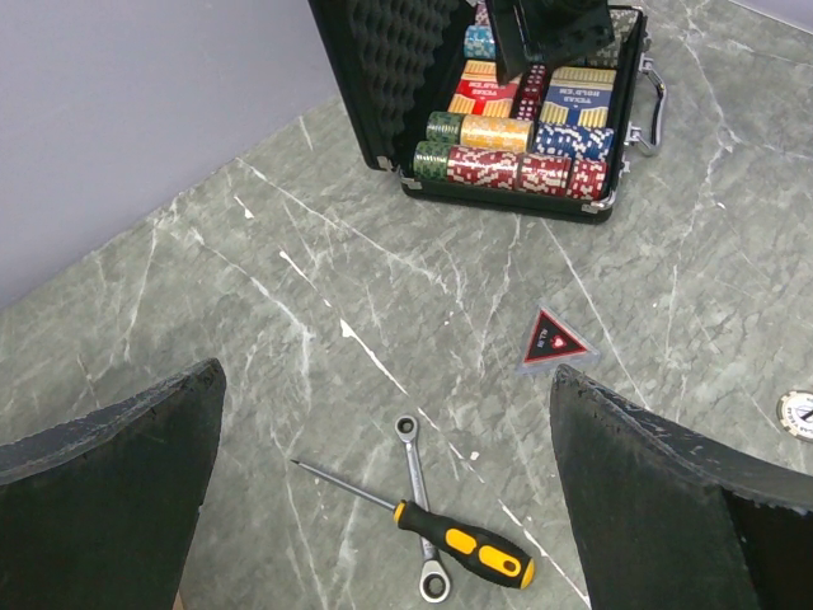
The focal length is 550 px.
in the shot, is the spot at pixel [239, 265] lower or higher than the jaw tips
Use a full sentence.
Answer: In the shot, the spot at pixel [239, 265] appears higher than the jaw tips.
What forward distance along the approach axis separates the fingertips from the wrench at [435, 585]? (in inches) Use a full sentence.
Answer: The remaining forward travel before the fingers are even with the wrench at [435, 585] is 0.5 inches.
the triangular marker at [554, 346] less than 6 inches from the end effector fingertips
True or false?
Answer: False
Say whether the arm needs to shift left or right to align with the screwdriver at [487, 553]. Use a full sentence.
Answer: The screwdriver at [487, 553] is positioned to the gripper's right.
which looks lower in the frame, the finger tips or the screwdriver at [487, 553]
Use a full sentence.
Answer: The screwdriver at [487, 553] is lower in the frame.
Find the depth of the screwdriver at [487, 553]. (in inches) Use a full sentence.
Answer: The photo places the screwdriver at [487, 553] at a depth of 14.4 inches.
